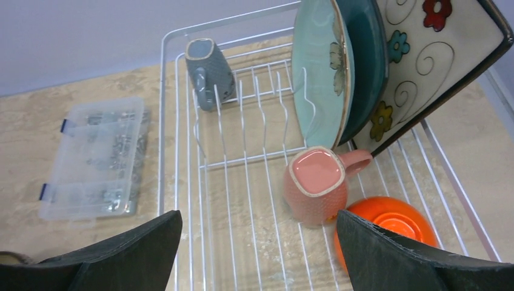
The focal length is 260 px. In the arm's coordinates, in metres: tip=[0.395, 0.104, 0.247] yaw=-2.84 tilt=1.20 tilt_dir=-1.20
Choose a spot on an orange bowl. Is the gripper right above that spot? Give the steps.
Orange bowl: at (384, 210)
Where the gripper would land: (290, 251)
Error right in the image ~ 0.110 m
Error up in the image ~ 0.032 m
Image right, in the arm's axes = (cos(yaw), sin(yaw)) = (cos(-2.84), sin(-2.84)) = (-0.955, -0.297)
Image up, in the arm's axes = (-sin(yaw), cos(yaw)) = (0.297, -0.955)
Move = error right * image right + error up * image up = 0.110 * (-0.955, -0.297) + 0.032 * (0.297, -0.955) = (-0.096, -0.063) m
Goal = tip + move = (0.395, 0.104) + (-0.096, -0.063) = (0.299, 0.041) m
Distance to move = sqrt((-0.096)**2 + (-0.063)**2) = 0.115 m
Lined up (within 0.02 m)? 0.115 >= 0.02, so no
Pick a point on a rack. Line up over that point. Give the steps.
Rack: at (248, 250)
Where the gripper would land: (290, 251)
Error right in the image ~ -0.056 m
Error up in the image ~ 0.004 m
Image right, in the arm's axes = (cos(yaw), sin(yaw)) = (cos(-2.84), sin(-2.84)) = (-0.955, -0.297)
Image up, in the arm's axes = (-sin(yaw), cos(yaw)) = (0.297, -0.955)
Move = error right * image right + error up * image up = -0.056 * (-0.955, -0.297) + 0.004 * (0.297, -0.955) = (0.055, 0.013) m
Goal = tip + move = (0.395, 0.104) + (0.055, 0.013) = (0.450, 0.117) m
Distance to move = sqrt(0.055**2 + 0.013**2) = 0.057 m
Already lined up (within 0.02 m)? 0.057 >= 0.02, so no
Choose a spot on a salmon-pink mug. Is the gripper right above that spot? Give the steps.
Salmon-pink mug: at (318, 171)
Where the gripper would land: (290, 251)
Error right in the image ~ 0.041 m
Error up in the image ~ 0.063 m
Image right, in the arm's axes = (cos(yaw), sin(yaw)) = (cos(-2.84), sin(-2.84)) = (-0.955, -0.297)
Image up, in the arm's axes = (-sin(yaw), cos(yaw)) = (0.297, -0.955)
Move = error right * image right + error up * image up = 0.041 * (-0.955, -0.297) + 0.063 * (0.297, -0.955) = (-0.020, -0.072) m
Goal = tip + move = (0.395, 0.104) + (-0.020, -0.072) = (0.375, 0.032) m
Distance to move = sqrt((-0.020)**2 + (-0.072)**2) = 0.075 m
Lined up (within 0.02 m)? 0.075 >= 0.02, so no
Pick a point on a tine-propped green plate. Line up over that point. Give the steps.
Tine-propped green plate: at (322, 45)
Where the gripper would land: (290, 251)
Error right in the image ~ 0.064 m
Error up in the image ~ 0.221 m
Image right, in the arm's axes = (cos(yaw), sin(yaw)) = (cos(-2.84), sin(-2.84)) = (-0.955, -0.297)
Image up, in the arm's axes = (-sin(yaw), cos(yaw)) = (0.297, -0.955)
Move = error right * image right + error up * image up = 0.064 * (-0.955, -0.297) + 0.221 * (0.297, -0.955) = (0.005, -0.230) m
Goal = tip + move = (0.395, 0.104) + (0.005, -0.230) = (0.400, -0.126) m
Distance to move = sqrt(0.005**2 + (-0.230)**2) = 0.230 m
Already lined up (within 0.02 m)? 0.230 >= 0.02, so no
